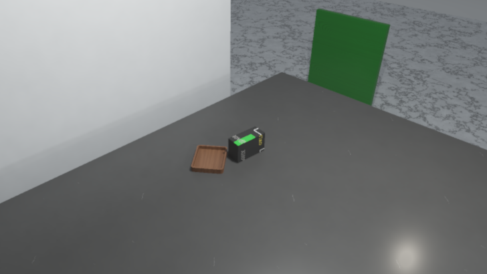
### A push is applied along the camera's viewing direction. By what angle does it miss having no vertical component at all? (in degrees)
35

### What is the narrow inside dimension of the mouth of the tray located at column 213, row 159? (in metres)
0.073

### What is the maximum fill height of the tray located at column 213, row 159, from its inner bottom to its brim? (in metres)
0.010

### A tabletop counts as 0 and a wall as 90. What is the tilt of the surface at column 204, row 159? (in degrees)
0

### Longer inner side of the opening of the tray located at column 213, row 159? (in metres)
0.089

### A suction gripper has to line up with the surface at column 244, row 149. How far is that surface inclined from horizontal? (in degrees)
90

